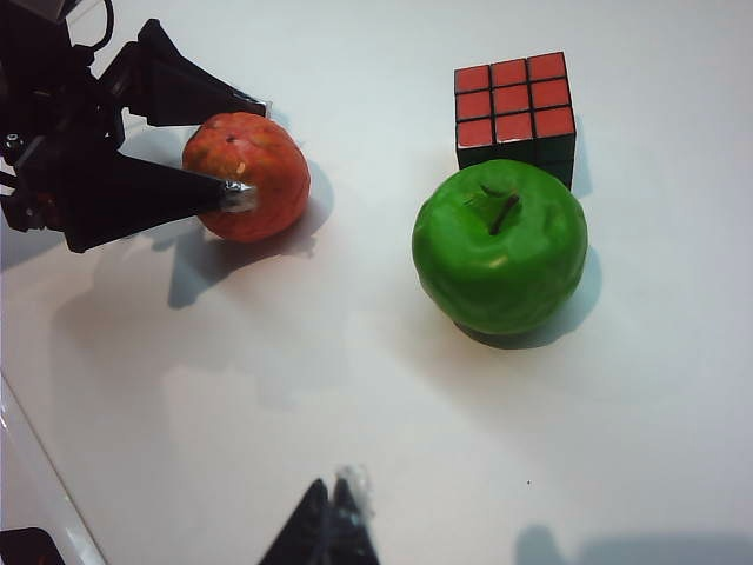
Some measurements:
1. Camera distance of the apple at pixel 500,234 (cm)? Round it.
Approximately 23 centimeters
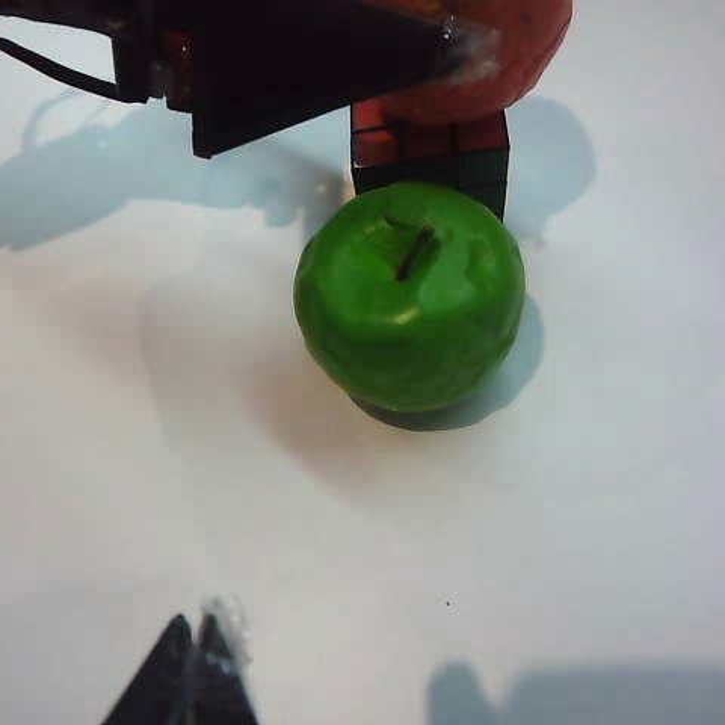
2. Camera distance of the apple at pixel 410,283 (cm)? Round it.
Approximately 22 centimeters
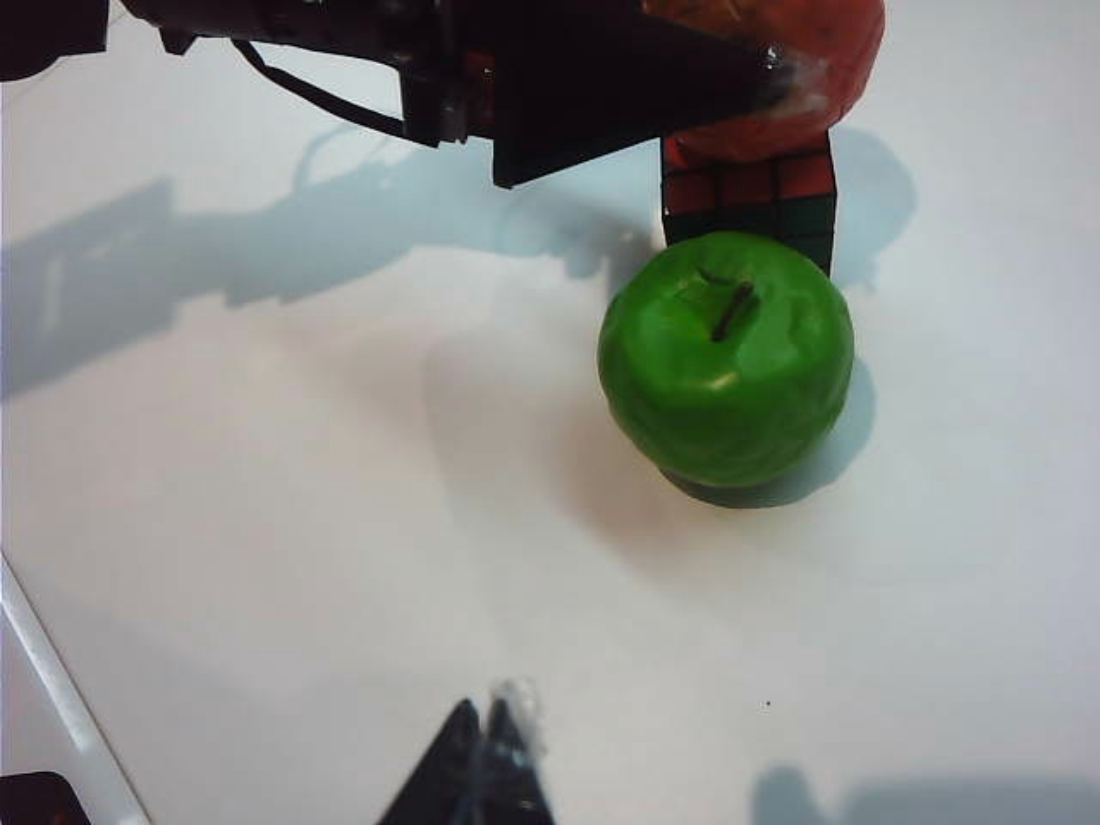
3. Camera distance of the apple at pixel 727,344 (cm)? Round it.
Approximately 23 centimeters
